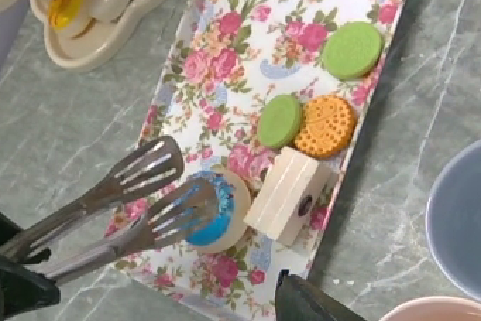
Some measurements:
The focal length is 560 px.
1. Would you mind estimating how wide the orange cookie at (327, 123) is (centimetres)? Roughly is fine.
roughly 4 cm
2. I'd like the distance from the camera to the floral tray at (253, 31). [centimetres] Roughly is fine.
roughly 49 cm
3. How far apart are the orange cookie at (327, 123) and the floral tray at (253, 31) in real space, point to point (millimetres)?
roughly 132 mm
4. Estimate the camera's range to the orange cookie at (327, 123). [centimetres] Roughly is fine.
roughly 41 cm
